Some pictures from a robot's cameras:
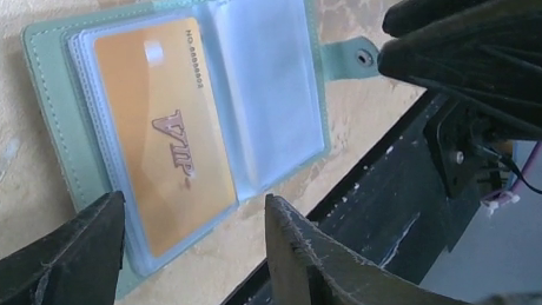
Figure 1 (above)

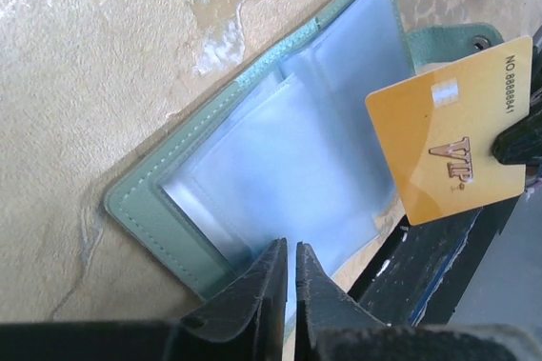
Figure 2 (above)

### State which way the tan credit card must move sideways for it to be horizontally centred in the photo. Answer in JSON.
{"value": "left"}

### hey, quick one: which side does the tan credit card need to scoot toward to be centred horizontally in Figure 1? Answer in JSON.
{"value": "right"}

